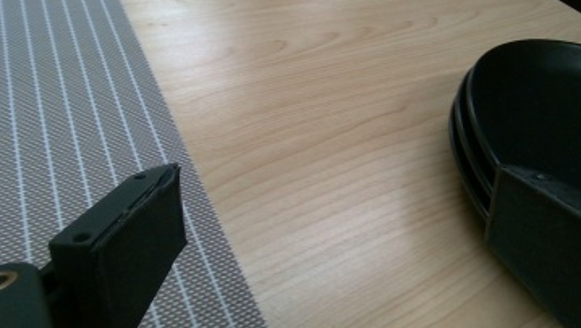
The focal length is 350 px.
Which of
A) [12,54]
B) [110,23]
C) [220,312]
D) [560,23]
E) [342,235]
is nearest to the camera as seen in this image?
[220,312]

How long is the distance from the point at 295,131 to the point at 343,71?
0.076 meters

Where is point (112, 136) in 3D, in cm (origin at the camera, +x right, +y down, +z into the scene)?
(-9.6, -1.5, 19.1)

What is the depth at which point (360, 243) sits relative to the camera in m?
0.172

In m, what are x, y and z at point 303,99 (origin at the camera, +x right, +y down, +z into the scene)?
(0.009, -0.043, 0.232)

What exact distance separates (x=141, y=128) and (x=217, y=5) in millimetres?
147

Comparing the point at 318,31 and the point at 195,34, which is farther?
the point at 318,31

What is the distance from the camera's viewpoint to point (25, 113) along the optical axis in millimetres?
193

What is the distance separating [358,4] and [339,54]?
9.3 cm

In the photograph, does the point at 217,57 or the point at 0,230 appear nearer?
the point at 0,230

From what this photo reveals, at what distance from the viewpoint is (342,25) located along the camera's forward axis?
0.300 meters

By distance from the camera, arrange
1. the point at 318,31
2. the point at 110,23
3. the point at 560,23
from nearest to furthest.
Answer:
the point at 110,23 < the point at 318,31 < the point at 560,23

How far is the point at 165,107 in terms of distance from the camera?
8.28 inches

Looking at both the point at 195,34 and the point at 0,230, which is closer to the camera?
the point at 0,230

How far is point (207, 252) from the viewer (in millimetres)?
159

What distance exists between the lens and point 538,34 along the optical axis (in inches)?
13.76

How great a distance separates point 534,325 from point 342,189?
0.359 ft

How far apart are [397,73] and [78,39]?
0.227 m

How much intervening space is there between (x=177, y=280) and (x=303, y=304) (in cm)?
5.4

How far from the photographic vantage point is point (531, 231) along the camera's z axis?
0.259 feet

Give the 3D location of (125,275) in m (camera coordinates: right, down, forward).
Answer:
(-0.032, 0.022, 0.070)

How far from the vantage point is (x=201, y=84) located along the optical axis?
227 mm

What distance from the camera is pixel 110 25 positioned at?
0.826 ft
